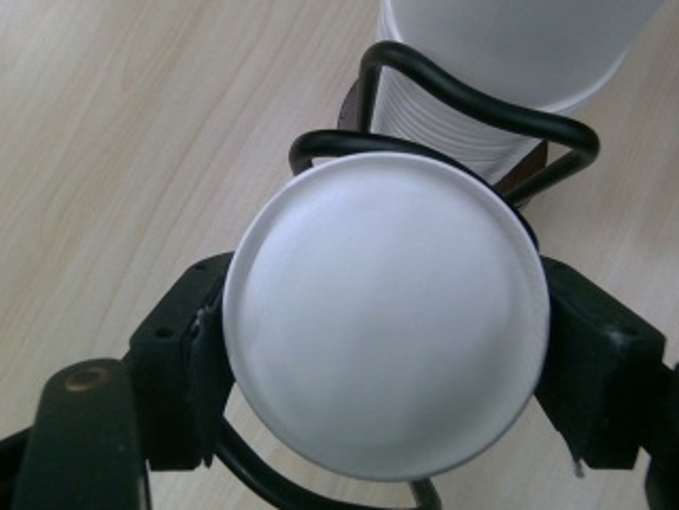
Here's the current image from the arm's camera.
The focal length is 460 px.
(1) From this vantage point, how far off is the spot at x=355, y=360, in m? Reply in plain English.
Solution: Measured from the camera, the spot at x=355, y=360 is 0.080 m away.
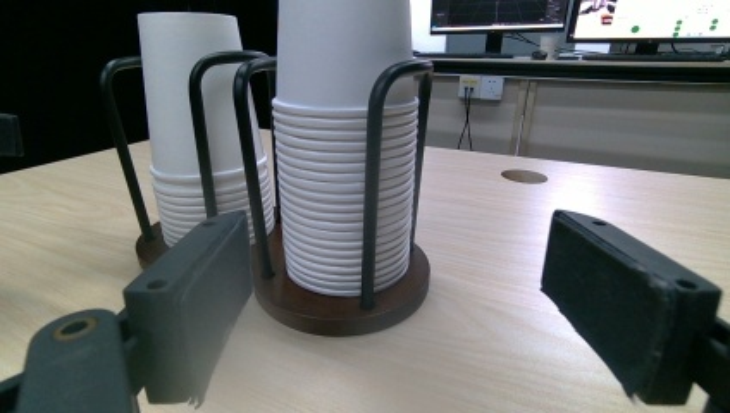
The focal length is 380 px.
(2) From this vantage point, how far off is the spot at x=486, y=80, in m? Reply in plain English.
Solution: Measured from the camera, the spot at x=486, y=80 is 1.500 m away.
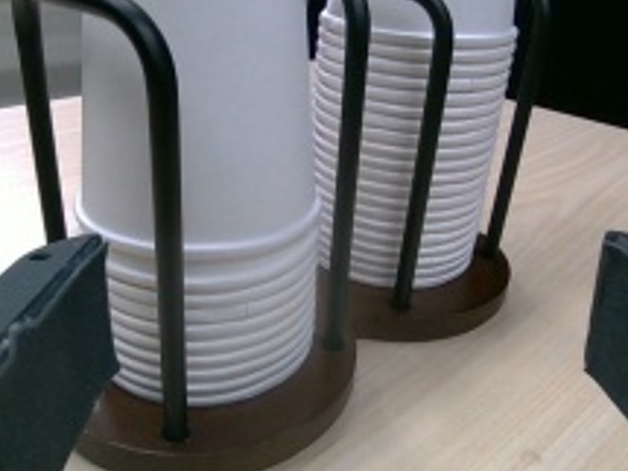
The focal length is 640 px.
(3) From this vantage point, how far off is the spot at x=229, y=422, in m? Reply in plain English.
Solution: Measured from the camera, the spot at x=229, y=422 is 0.185 m away.
